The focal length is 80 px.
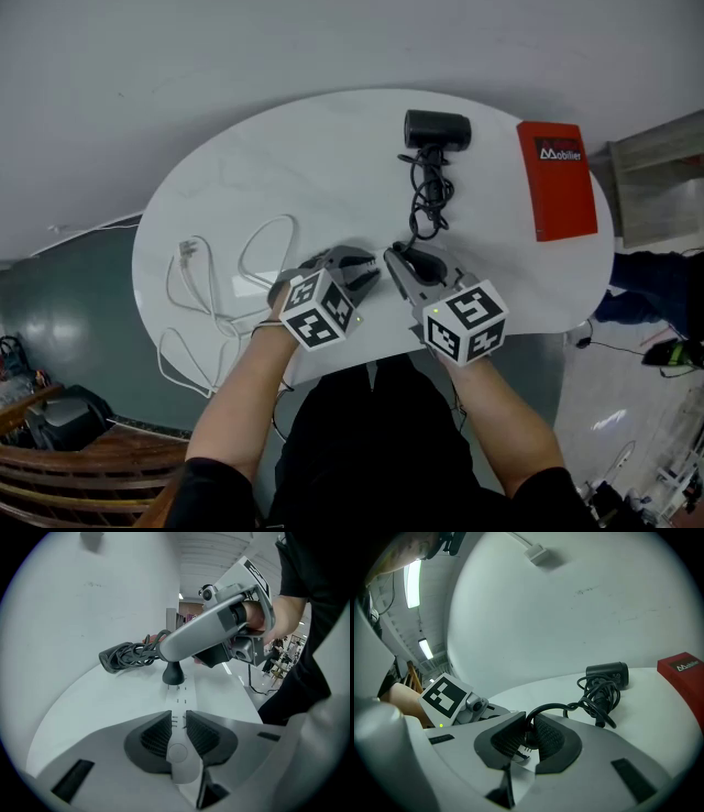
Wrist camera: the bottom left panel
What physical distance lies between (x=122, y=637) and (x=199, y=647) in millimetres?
468

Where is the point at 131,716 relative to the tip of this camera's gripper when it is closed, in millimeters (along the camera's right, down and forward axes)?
(-91, 31, 21)

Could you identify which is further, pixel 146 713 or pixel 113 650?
pixel 113 650

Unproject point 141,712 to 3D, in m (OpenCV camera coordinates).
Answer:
(-0.064, 0.078, 0.141)

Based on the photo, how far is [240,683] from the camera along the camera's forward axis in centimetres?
21.4

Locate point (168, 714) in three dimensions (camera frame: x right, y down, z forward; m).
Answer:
(-0.009, 0.058, 0.103)

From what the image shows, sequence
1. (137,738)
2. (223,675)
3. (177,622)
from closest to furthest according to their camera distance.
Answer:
(137,738), (223,675), (177,622)

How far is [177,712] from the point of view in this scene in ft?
0.416

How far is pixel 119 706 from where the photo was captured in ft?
0.474

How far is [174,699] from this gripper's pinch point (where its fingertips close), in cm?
3.3

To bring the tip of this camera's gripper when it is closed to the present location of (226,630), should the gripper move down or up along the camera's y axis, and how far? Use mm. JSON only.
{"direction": "up", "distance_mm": 88}

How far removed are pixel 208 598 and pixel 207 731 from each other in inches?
7.05

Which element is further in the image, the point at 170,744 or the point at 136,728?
the point at 170,744

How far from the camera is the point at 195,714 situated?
0.327 feet

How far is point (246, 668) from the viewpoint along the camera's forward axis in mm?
296

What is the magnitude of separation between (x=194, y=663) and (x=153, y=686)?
0.585 ft

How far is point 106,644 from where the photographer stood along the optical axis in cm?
29.7

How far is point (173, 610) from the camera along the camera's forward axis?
3.053 feet

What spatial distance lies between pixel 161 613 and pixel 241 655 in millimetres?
997

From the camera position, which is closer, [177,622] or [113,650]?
[113,650]

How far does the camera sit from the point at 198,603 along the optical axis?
467.5cm

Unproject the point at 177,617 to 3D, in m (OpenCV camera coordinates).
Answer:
(0.019, -0.761, 1.037)

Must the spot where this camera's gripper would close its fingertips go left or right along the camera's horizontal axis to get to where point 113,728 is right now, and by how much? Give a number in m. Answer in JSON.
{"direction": "left", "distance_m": 0.064}

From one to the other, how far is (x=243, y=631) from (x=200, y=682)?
15.3cm

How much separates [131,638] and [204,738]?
56.3cm

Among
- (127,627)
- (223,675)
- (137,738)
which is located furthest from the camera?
(127,627)

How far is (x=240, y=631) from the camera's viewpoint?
0.101m
